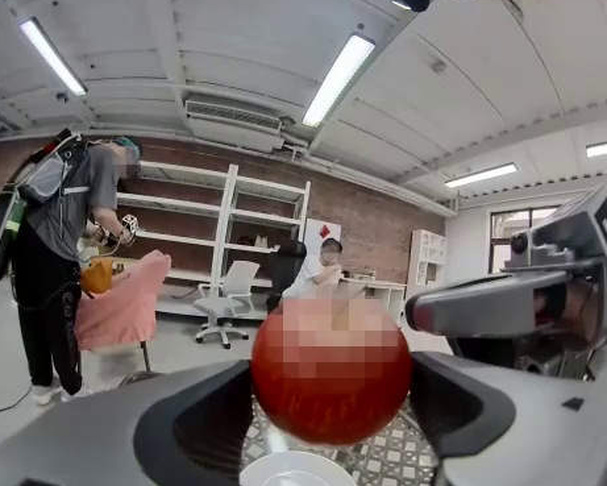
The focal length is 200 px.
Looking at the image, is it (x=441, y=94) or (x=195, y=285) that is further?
(x=195, y=285)

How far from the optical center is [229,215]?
7.172 ft

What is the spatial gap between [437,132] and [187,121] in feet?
9.971

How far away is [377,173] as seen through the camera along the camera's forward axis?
335.4 cm

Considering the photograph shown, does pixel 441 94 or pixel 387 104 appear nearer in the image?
pixel 441 94

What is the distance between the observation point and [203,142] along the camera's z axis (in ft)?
8.043

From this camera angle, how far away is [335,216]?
3083mm

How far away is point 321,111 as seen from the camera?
1741 mm

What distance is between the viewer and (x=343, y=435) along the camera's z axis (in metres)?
0.081

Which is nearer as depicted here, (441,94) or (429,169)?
(441,94)

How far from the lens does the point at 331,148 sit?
2847 millimetres

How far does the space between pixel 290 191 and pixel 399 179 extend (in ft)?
6.843

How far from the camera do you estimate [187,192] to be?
8.047 ft

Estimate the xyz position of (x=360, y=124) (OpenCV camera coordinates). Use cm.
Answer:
(66.4, -147.3, 221.2)

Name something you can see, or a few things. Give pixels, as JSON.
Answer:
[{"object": "apple", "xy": [331, 372]}]

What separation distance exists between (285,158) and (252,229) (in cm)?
111.4

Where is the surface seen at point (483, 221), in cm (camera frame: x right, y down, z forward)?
(362.5, -51.9, 310.7)

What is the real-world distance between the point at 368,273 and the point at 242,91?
309.0 centimetres
